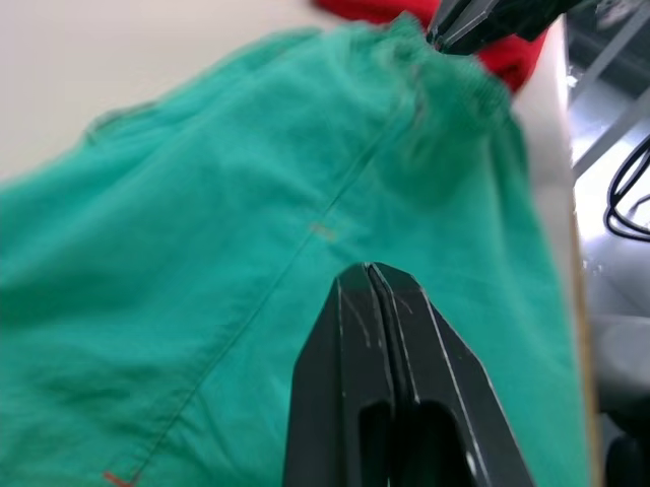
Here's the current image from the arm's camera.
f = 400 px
What's the length of the vector from the surface at (553, 74) to the surface at (404, 193) (m)? Return JSON.

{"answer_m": 0.231}

I'd like to know which is nearer the camera: the surface at (107, 436) or the surface at (553, 74). Return JSON.

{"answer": "surface at (107, 436)"}

What's the depth to the surface at (439, 229) (m)? Return JSON.

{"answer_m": 0.180}

Which of the surface at (245, 171) and the surface at (354, 56) is the camera farther from? Return JSON.

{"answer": "surface at (354, 56)"}

Depth-wise, the surface at (77, 410) or the surface at (404, 193): which comes first? Return JSON.

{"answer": "surface at (77, 410)"}

